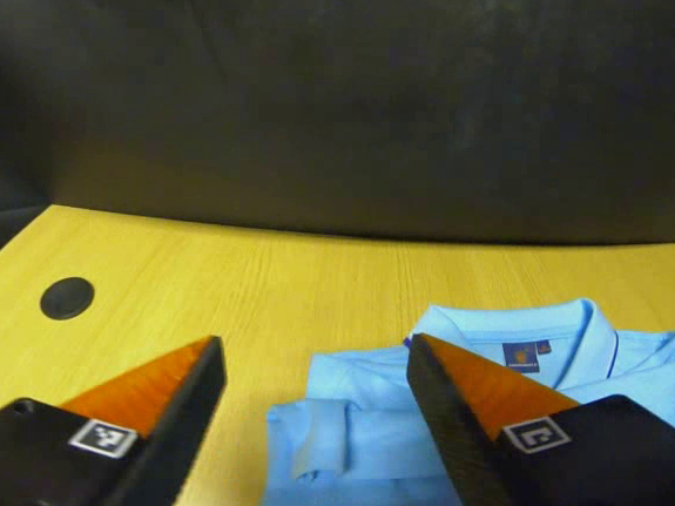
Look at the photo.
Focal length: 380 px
- If I'm looking through this camera, how far away is point x=504, y=81? Use a full sentence.
- The camera sees point x=504, y=81 at a depth of 0.204 m.
- the yellow wood-grain table at x=292, y=282 or point x=409, y=424 nearer to camera
Use a full sentence.
- Of point x=409, y=424 and the yellow wood-grain table at x=292, y=282, the one nearer the lens is point x=409, y=424.
- Depth estimate for the light blue shirt at x=373, y=470, please. Use a full sentence.
- The distance from the camera to the light blue shirt at x=373, y=470 is 0.169 m.
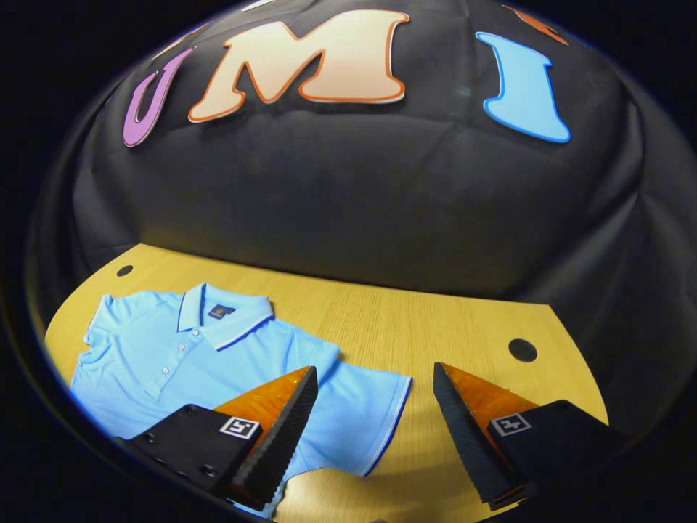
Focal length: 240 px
- If I'm looking through this camera, how far away is point x=451, y=104? Use a full sentence.
- The camera sees point x=451, y=104 at a depth of 0.232 m.
- the wooden table at x=420, y=319 or the light blue polo shirt at x=202, y=356 nearer to camera
Use a full sentence.
- Of the light blue polo shirt at x=202, y=356 and the wooden table at x=420, y=319, the one nearer the lens is the light blue polo shirt.
- Depth estimate for point x=493, y=245, please. Use a full sentence.
- The distance from the camera to point x=493, y=245 is 0.332 m.
